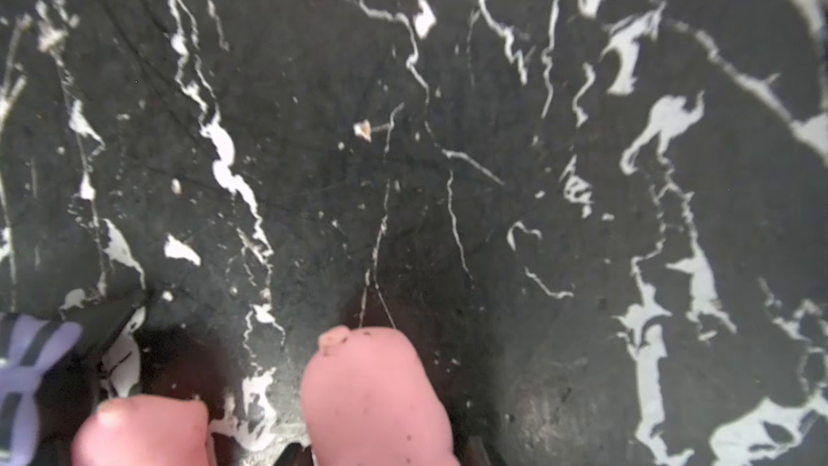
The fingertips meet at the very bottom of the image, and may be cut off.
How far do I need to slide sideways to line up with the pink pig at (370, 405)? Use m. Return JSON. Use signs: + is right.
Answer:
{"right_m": -0.005}
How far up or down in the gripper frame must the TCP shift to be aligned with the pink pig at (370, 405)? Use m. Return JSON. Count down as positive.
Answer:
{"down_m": -0.021}
